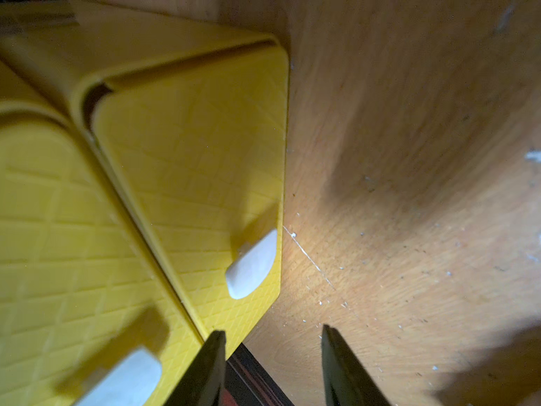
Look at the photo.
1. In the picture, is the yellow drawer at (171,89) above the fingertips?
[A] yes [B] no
[A]
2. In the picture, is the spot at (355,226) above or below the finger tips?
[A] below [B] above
[B]
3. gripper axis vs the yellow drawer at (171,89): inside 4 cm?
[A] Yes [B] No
[B]
